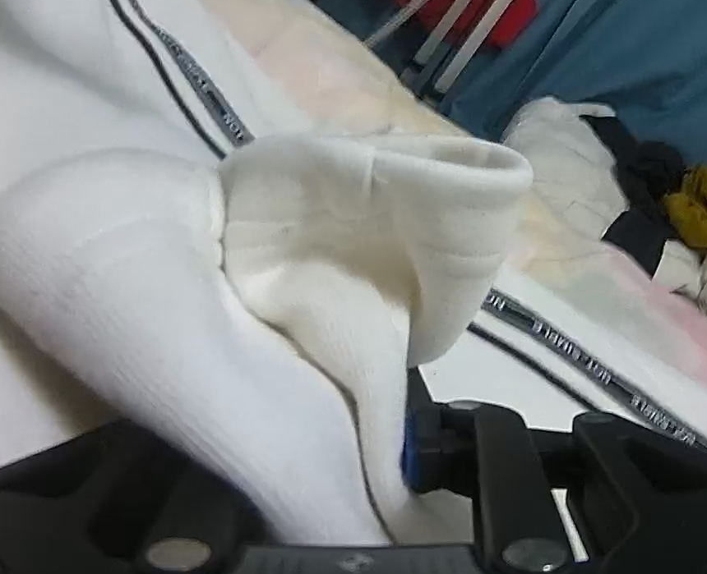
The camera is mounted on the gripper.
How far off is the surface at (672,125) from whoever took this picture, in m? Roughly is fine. 1.4 m.
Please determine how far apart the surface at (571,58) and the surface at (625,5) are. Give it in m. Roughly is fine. 0.2 m.
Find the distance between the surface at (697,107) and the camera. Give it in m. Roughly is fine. 1.3 m.
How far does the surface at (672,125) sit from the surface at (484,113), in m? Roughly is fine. 0.5 m.
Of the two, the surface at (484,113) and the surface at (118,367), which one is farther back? The surface at (484,113).
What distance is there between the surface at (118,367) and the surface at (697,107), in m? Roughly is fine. 1.6 m.
